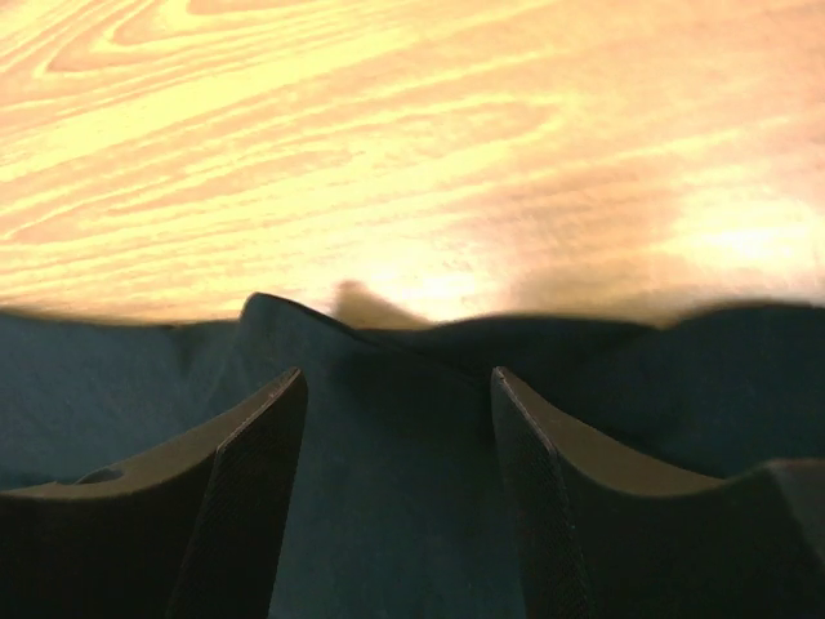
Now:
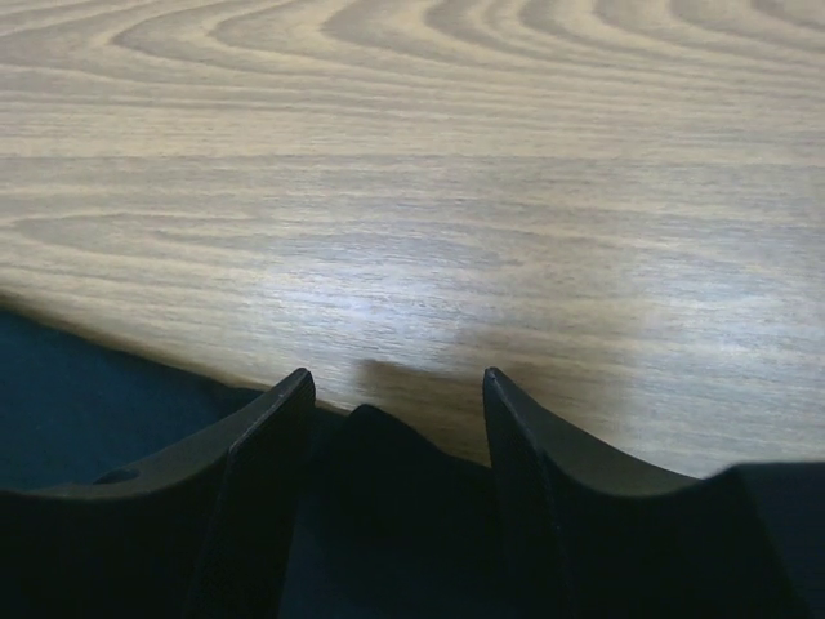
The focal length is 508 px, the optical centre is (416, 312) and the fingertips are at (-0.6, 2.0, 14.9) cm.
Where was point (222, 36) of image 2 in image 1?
[119, 40]
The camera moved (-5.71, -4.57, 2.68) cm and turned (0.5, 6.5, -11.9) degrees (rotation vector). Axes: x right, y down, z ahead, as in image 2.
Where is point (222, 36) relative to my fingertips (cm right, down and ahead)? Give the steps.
Same point in image 1: (119, 40)
Lens distortion: small
Without the rotation = (119, 40) rotated by (-0.5, -6.5, 11.9) degrees = (107, -38)
Parallax in x = 107 - 222 = -115 px
Pixels from centre = 107 - 416 = -309 px
Depth = (focal length · move right - pixels from centre · move ahead) / parallax = (508 · (-5.71) - (-309) · 2.68) / (-115) = (-2900.68 - (-828.12)) / (-115) = -2072.56 / (-115) = 18.0 cm
Right of the camera ≈ -7.0 cm
Down from the camera ≈ -9.9 cm
From the fingertips = (right, down, depth) - fingertips = (-7.0, -9.9, 18.0) - (-0.6, 2.0, 14.9) = (-6.4, -11.9, 3.1) cm
Between the fingers? no
